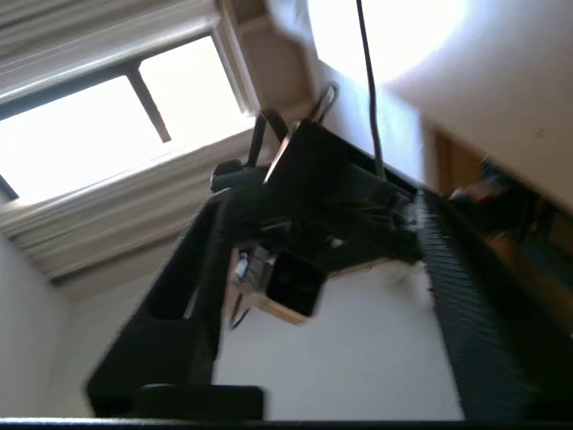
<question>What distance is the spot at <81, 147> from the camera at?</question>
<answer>About 2476 millimetres</answer>
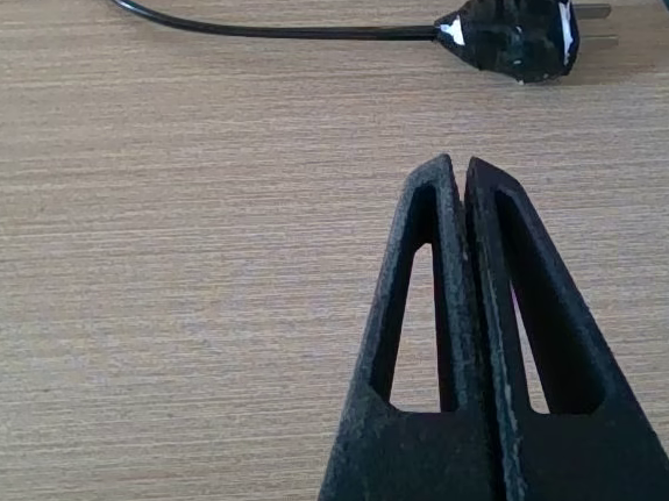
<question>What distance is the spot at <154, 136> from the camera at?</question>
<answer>About 234 millimetres</answer>
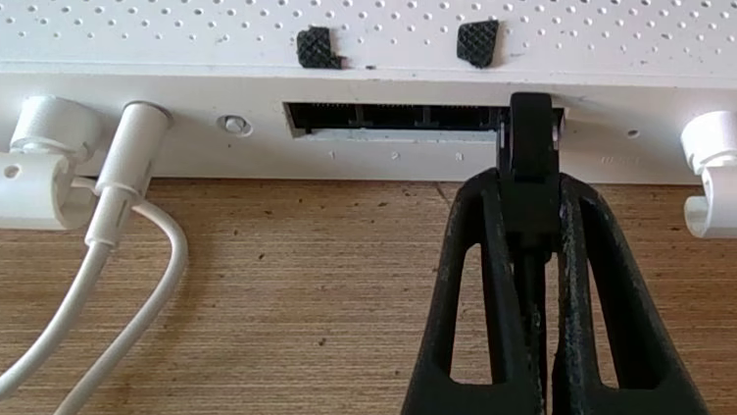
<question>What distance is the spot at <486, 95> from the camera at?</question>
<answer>About 119 millimetres</answer>
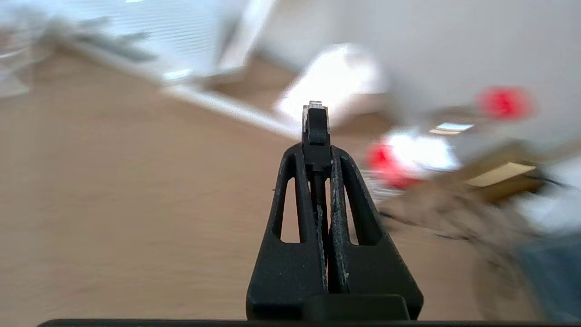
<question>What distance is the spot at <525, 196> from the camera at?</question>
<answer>About 588 millimetres</answer>
